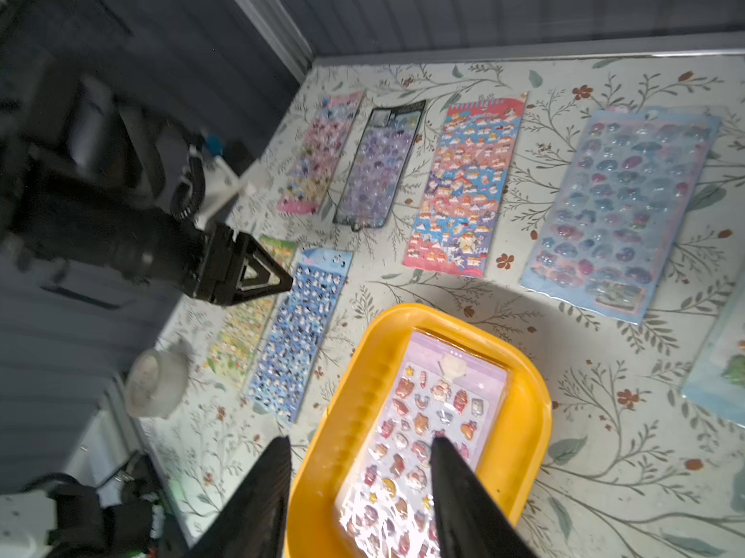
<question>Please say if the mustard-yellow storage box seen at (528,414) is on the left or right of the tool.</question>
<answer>Easy: right.</answer>
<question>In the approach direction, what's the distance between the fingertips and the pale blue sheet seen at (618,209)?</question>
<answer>Approximately 22.1 cm.</answer>
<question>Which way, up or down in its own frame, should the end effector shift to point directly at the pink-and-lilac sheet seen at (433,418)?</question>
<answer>In the gripper's frame, pointing straight at the pink-and-lilac sheet seen at (433,418) requires the gripper to move down.</answer>
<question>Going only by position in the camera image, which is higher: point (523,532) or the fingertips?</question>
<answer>The fingertips are higher in the camera image.</answer>
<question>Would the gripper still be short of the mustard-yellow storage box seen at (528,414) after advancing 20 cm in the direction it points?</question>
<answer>No.</answer>
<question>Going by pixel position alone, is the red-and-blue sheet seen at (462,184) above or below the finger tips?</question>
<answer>In the 2D image, the red-and-blue sheet seen at (462,184) is above the finger tips.</answer>
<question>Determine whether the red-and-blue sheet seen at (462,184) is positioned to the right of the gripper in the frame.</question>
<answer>Yes.</answer>
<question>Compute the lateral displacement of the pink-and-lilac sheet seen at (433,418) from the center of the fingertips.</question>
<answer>That's 6.4 cm to the right.</answer>
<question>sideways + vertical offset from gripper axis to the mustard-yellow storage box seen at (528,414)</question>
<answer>The gripper should go 13.3 cm to the right and 11.9 cm down.</answer>
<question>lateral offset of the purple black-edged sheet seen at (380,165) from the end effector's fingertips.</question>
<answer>Should be 2.1 cm to the right.</answer>
